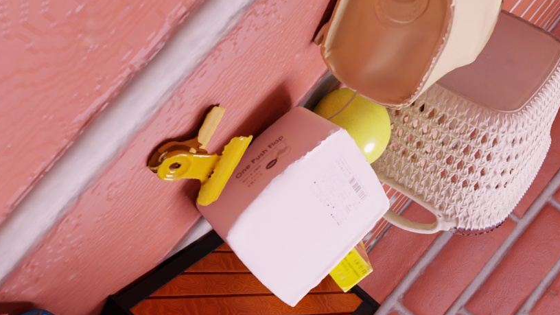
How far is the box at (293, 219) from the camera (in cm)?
45.2
